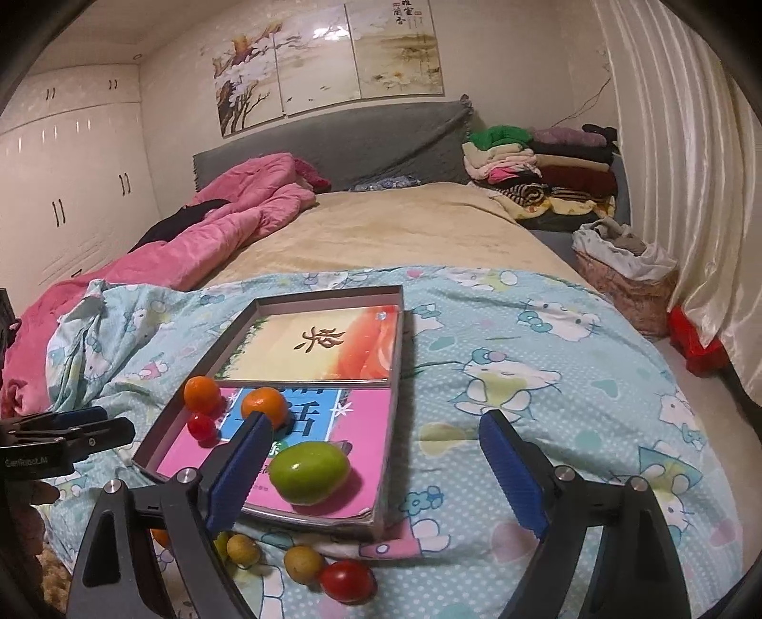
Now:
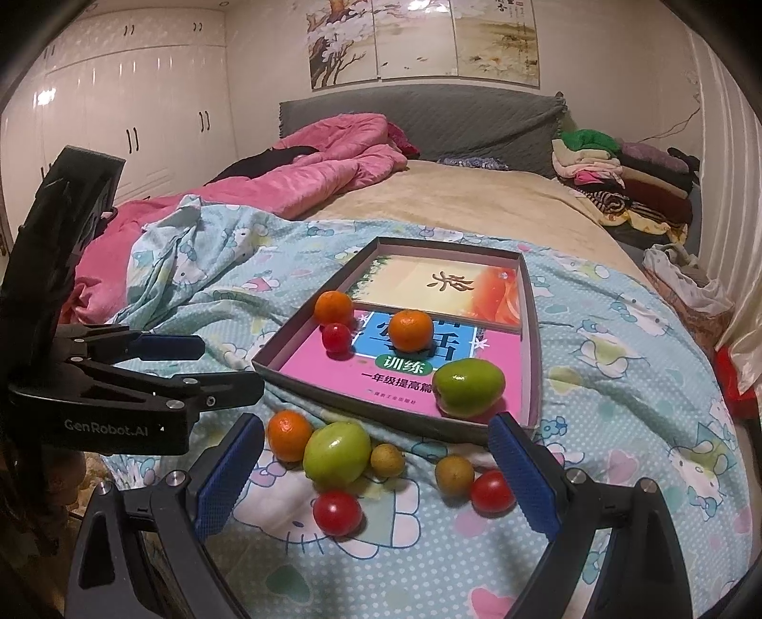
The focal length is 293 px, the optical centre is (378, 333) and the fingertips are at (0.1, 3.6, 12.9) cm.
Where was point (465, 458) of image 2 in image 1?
[311, 548]
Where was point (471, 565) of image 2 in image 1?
out of view
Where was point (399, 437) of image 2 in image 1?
[248, 528]
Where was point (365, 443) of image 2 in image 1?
[220, 535]
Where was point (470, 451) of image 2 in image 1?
[316, 541]
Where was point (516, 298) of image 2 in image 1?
[390, 343]
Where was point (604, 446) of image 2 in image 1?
[492, 517]
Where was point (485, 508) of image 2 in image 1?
[338, 597]
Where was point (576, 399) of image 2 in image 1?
[457, 458]
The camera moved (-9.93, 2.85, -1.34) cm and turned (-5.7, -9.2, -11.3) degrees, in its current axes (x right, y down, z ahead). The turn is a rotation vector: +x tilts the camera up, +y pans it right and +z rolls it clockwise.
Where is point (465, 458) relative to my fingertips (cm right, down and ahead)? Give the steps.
Match in image 1: (311, 548)
Lens distortion: too large to triangulate
Depth by eye: about 17.4 cm
Right of the camera: about 5.7 cm
Down from the camera: about 8.2 cm
From the fingertips = (right, down, depth) - fingertips = (5.7, 8.2, 17.4) - (0.1, 3.6, 12.9) = (5.6, 4.6, 4.5) cm
Between the fingers? no
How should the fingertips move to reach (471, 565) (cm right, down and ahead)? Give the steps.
Match in image 1: out of view, so can't triangulate
Depth by eye: about 12.6 cm
Right of the camera: about 5.5 cm
Down from the camera: about 13.7 cm
From the fingertips = (right, down, depth) - fingertips = (5.5, 13.7, 12.6) - (0.1, 3.6, 12.9) = (5.4, 10.1, -0.3) cm
Between the fingers? no
